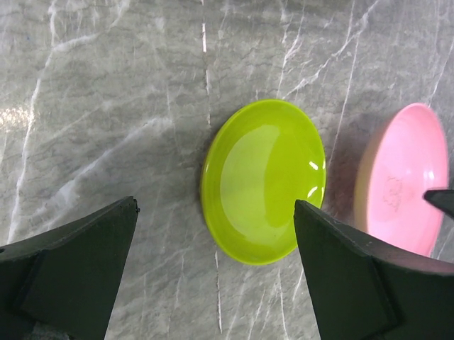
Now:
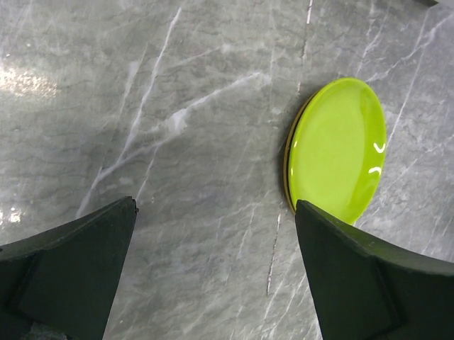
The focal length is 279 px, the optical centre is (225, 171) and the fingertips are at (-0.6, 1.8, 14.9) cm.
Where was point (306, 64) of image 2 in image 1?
[213, 94]
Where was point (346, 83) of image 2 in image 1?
[257, 106]
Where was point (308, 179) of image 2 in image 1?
[238, 213]
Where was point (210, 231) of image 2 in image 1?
[135, 290]
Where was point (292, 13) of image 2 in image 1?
[183, 45]
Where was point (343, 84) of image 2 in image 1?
[254, 109]
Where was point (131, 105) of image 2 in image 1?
[5, 194]
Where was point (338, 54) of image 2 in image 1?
[251, 72]
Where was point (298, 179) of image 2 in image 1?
[225, 215]
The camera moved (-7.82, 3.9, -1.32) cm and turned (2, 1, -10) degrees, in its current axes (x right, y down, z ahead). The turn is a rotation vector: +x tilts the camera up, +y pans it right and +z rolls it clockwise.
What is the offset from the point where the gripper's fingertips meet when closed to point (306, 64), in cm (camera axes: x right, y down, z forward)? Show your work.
In image 1: (213, 94)
Lens distortion: small
Without the rotation = (213, 94) rotated by (-2, -1, 10) degrees = (221, 103)
Disparity in x = 221 - 306 = -85 px
Pixels from centre = 221 - 225 = -4 px
Depth = (focal length * move right - pixels from centre * move ahead) / disparity = (279 * (-7.82) - (-4) * (-1.32)) / (-85) = (-2181.78 - 5.28) / (-85) = -2187.06 / (-85) = 25.7 cm
Right of the camera = (x - centre x) * depth / focal length = (306 - 225) * 25.7 / 279 = 7.5 cm
Down from the camera = (y - centre y) * depth / focal length = (64 - 171) * 25.7 / 279 = -9.9 cm
Offset = (right, down, depth) - fingertips = (7.5, -9.9, 25.7) - (-0.6, 1.8, 14.9) = (8.1, -11.7, 10.8) cm
Between the fingers? no
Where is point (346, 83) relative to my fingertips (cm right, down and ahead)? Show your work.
In image 1: (257, 106)
Lens distortion: small
Without the rotation = (257, 106) rotated by (-2, -1, 10) degrees = (262, 122)
Disparity in x = 262 - 346 = -84 px
Pixels from centre = 262 - 225 = 37 px
Depth = (focal length * move right - pixels from centre * move ahead) / disparity = (279 * (-7.82) - 37 * (-1.32)) / (-84) = (-2181.78 - (-48.84)) / (-84) = -2132.94 / (-84) = 25.4 cm
Right of the camera ~ 11.1 cm
Down from the camera ~ -8.2 cm
Offset = (right, down, depth) - fingertips = (11.1, -8.2, 25.4) - (-0.6, 1.8, 14.9) = (11.7, -10.0, 10.5) cm
Between the fingers? no
